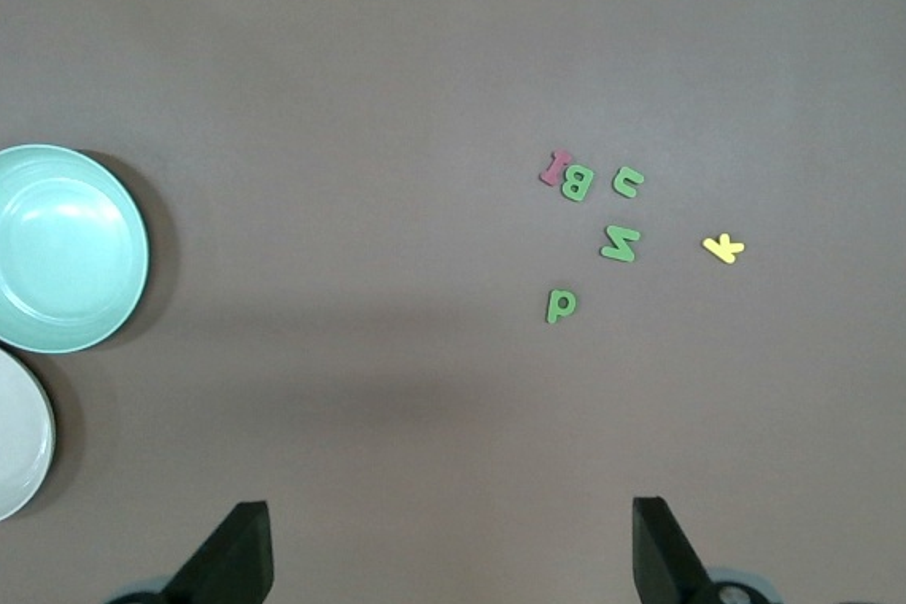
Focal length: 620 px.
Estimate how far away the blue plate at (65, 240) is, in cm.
58.9
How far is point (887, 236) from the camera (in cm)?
57.2
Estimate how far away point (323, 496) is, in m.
0.618
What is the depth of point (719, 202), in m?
0.575
